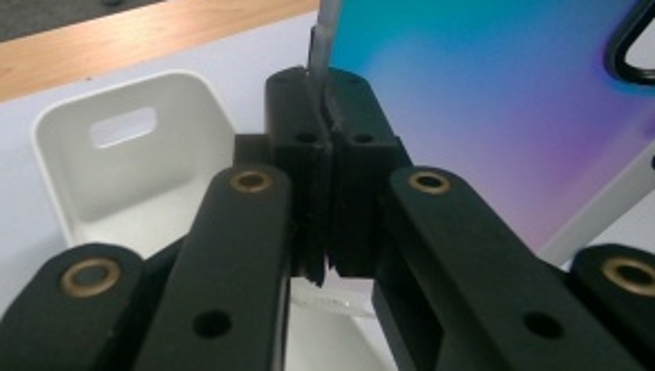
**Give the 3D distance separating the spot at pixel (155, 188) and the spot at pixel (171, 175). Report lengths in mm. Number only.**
14

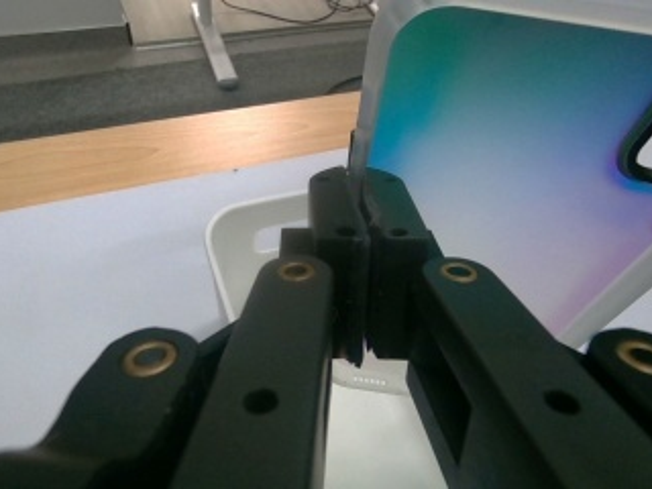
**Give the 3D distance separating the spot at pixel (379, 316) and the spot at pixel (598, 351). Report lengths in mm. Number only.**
38

